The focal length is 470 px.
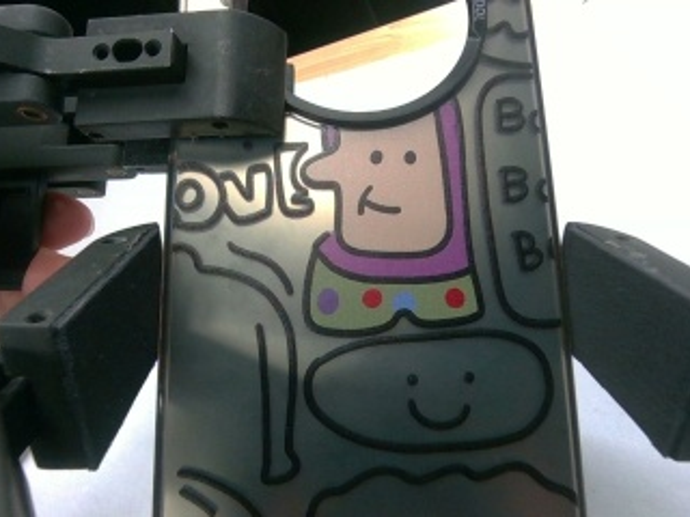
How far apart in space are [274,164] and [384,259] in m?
0.031

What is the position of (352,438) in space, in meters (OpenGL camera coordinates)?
(0.001, -0.033, -0.085)

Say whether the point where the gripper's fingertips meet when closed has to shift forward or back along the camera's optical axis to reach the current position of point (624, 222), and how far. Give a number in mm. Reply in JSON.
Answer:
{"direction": "forward", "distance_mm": 62}

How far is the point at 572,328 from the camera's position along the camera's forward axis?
0.285 ft

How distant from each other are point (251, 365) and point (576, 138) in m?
0.189

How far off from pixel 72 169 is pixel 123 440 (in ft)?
0.592

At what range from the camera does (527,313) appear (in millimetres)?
94

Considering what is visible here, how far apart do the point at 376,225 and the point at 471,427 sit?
45 mm

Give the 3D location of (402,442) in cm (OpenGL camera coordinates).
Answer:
(1.0, -3.4, -8.6)

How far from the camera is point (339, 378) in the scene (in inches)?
3.46

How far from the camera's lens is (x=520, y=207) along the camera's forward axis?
9.9 cm

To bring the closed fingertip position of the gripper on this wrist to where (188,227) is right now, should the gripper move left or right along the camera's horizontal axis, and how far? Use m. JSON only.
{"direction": "left", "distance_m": 0.037}

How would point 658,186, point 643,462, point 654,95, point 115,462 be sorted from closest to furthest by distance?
point 643,462
point 658,186
point 654,95
point 115,462

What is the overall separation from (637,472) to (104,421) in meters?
0.132

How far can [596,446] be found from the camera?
5.36 inches

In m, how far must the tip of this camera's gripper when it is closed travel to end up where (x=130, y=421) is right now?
0.201

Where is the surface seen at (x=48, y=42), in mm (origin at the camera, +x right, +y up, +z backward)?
(-55, 40, -84)

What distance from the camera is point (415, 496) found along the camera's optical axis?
0.276 ft

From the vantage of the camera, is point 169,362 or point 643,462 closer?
point 169,362

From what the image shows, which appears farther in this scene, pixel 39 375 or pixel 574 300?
pixel 574 300

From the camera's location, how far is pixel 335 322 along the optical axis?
0.094 meters

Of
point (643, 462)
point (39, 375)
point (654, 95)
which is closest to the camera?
point (39, 375)

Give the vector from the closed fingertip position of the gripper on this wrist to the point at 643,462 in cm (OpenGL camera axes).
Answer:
(7.6, -4.8, -1.6)

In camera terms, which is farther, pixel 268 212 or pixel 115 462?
pixel 115 462

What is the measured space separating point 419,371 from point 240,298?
0.038 m

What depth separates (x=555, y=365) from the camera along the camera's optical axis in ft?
0.276

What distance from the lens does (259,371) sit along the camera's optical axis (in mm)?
87
